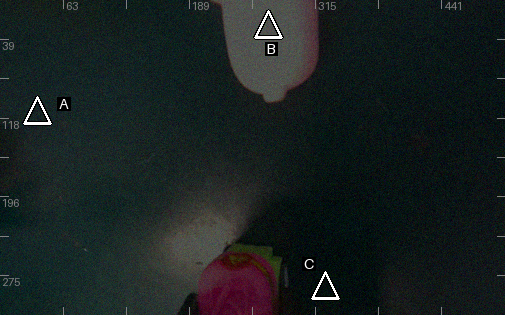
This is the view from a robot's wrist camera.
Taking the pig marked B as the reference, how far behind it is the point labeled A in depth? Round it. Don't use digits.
six centimetres
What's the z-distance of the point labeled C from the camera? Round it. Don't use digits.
ten centimetres
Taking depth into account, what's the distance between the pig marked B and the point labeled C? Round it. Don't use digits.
nine centimetres
